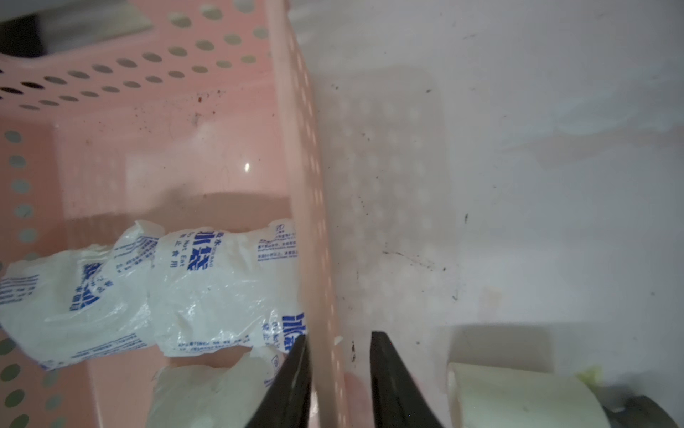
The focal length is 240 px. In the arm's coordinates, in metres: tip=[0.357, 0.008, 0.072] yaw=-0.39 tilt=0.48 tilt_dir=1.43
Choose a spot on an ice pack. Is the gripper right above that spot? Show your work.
Ice pack: pixel (207, 293)
Spot straight below the gripper: (340, 345)
Offset right in the image ≈ -0.070 m
Offset up in the image ≈ 0.010 m
Image right, in the arm's axes = (cos(yaw), sin(yaw)) = (cos(-0.39), sin(-0.39)) = (0.925, -0.380)
Image up, in the arm's axes = (-sin(yaw), cos(yaw)) = (0.380, 0.925)
Move = offset right * image right + offset up * image up = -0.070 * (0.925, -0.380) + 0.010 * (0.380, 0.925) = (-0.061, 0.036) m
New position = tip + move = (0.357, 0.008) + (-0.061, 0.036) = (0.296, 0.044) m
Distance to move = sqrt((-0.061)^2 + 0.036^2) = 0.071 m
Lined up (within 0.02 m)? 0.071 >= 0.02, so no
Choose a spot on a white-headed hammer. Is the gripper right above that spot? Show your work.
White-headed hammer: pixel (518, 396)
Spot straight below the gripper: (340, 345)
Offset right in the image ≈ 0.081 m
Offset up in the image ≈ -0.029 m
Image right, in the arm's axes = (cos(yaw), sin(yaw)) = (cos(-0.39), sin(-0.39)) = (0.925, -0.380)
Image up, in the arm's axes = (-sin(yaw), cos(yaw)) = (0.380, 0.925)
Move = offset right * image right + offset up * image up = 0.081 * (0.925, -0.380) + (-0.029) * (0.380, 0.925) = (0.064, -0.058) m
New position = tip + move = (0.357, 0.008) + (0.064, -0.058) = (0.421, -0.050) m
Distance to move = sqrt(0.064^2 + (-0.058)^2) = 0.086 m
Lined up (within 0.02 m)? 0.086 >= 0.02, so no
